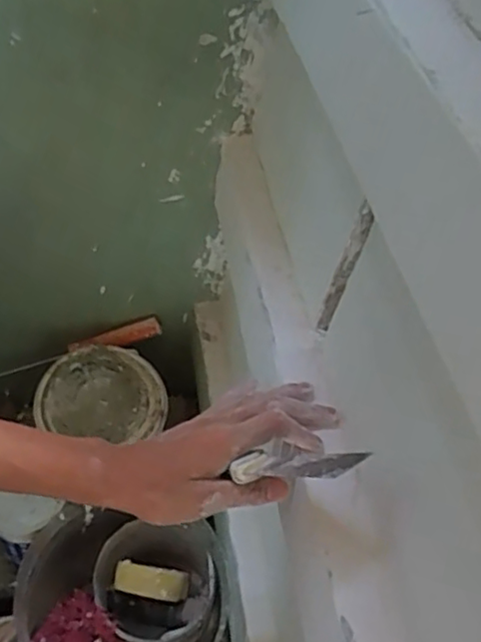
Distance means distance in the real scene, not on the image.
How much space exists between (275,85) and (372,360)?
1.042ft

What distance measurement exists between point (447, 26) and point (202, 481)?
0.310 meters

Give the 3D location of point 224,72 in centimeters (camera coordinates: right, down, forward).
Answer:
(-1.8, -25.3, 64.9)

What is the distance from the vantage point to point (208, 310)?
3.044 ft

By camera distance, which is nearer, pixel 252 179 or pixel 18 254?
pixel 252 179

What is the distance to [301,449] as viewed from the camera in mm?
465

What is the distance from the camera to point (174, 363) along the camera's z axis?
3.160 feet

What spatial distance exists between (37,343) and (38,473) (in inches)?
20.73

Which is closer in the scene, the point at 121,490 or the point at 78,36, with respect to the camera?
the point at 121,490

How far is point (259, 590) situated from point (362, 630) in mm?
295

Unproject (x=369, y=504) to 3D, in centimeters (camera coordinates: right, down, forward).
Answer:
(8.4, 12.3, 44.5)

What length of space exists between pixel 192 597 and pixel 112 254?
17.96 inches

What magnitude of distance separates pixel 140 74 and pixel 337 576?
498 mm

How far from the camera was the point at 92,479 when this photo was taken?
445mm

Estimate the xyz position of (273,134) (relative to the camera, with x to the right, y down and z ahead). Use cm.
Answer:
(3.5, -20.6, 70.9)

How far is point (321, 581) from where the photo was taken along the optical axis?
427 millimetres

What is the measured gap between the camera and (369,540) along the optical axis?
1.386 ft

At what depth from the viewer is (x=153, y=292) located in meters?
0.874

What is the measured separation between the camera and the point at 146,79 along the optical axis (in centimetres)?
65.0

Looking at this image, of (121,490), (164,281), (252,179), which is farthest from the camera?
(164,281)

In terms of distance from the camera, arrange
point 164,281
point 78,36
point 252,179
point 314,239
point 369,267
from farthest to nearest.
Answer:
point 164,281, point 314,239, point 252,179, point 78,36, point 369,267

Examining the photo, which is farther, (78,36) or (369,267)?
(78,36)

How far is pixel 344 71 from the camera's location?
1.213 feet
